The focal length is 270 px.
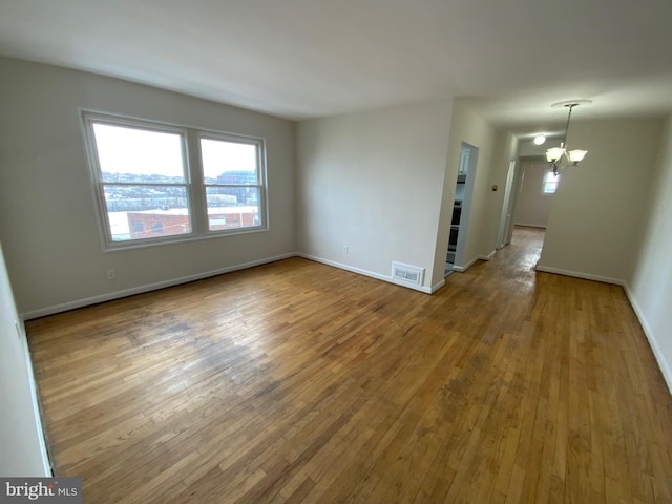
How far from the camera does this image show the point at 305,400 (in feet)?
6.30

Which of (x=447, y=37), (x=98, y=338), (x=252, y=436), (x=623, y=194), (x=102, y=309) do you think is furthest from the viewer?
(x=623, y=194)

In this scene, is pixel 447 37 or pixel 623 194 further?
pixel 623 194

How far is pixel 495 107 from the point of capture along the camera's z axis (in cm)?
360

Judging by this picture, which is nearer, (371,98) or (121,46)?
(121,46)

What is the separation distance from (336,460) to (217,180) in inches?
155

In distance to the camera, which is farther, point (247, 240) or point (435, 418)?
point (247, 240)

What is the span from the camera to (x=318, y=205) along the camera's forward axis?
16.5 feet

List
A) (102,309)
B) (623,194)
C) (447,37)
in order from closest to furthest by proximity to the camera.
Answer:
(447,37)
(102,309)
(623,194)

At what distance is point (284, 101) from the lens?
3719 mm

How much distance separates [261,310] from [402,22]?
116 inches

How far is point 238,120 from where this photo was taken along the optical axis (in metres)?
4.19

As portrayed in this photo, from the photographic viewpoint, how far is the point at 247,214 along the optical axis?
471 centimetres

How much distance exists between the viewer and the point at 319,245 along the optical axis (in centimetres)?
520

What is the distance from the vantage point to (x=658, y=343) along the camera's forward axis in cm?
257

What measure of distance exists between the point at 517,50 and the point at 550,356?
260cm

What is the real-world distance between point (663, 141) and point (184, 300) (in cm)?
679

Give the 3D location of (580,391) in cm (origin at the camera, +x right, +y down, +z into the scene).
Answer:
(187, 107, 208)

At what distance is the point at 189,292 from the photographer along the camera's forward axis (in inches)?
145

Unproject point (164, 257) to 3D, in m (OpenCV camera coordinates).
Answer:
(-2.37, 0.08, 3.75)

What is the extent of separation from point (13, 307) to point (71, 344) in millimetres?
520

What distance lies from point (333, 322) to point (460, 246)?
9.74ft

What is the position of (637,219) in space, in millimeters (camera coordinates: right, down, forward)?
(4618, -490, 4156)
